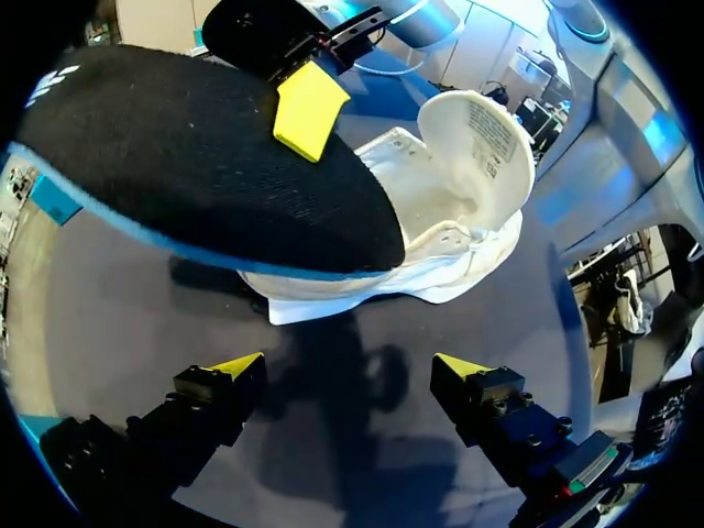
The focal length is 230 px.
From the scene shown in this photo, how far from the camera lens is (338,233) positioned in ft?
0.248

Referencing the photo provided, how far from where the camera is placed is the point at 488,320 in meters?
0.216

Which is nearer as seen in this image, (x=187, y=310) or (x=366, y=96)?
(x=187, y=310)

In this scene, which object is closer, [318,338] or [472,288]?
[318,338]

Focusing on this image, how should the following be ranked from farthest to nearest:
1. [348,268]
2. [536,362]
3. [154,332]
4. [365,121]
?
[365,121] → [536,362] → [154,332] → [348,268]

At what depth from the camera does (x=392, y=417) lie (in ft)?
0.574

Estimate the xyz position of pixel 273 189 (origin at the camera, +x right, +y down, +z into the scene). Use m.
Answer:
(-0.022, -0.023, 0.062)

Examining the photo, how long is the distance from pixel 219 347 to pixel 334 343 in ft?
0.352

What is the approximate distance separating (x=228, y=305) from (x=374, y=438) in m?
0.181

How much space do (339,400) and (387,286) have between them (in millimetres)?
110

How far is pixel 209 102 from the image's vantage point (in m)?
0.048

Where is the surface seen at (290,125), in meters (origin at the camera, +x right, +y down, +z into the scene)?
(-0.021, -0.050, 0.069)

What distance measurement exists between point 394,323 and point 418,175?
130 millimetres

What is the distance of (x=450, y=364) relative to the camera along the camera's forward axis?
8.9cm

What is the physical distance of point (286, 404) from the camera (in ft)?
0.559

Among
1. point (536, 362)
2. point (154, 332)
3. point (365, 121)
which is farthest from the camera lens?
point (365, 121)

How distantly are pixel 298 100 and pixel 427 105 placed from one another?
7.7 centimetres

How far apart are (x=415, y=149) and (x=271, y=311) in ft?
0.546

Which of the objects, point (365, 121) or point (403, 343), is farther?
point (365, 121)

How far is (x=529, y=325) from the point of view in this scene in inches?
8.62

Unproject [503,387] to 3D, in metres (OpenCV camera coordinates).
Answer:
(0.054, 0.042, 0.061)

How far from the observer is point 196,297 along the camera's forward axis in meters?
0.192

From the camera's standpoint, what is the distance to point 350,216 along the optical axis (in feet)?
0.279
